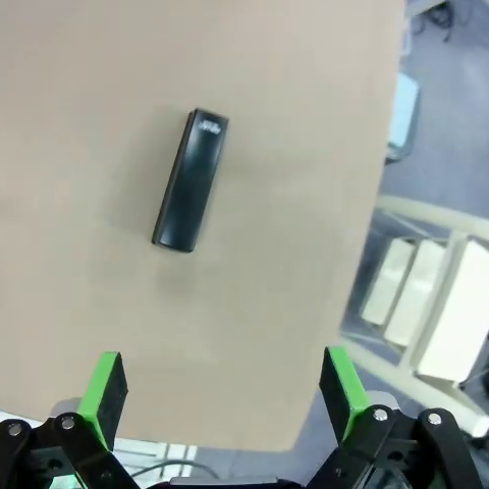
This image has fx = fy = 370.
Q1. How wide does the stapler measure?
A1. 0.031 m

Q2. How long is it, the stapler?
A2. 0.110 m

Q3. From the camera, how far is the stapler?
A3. 0.268 m

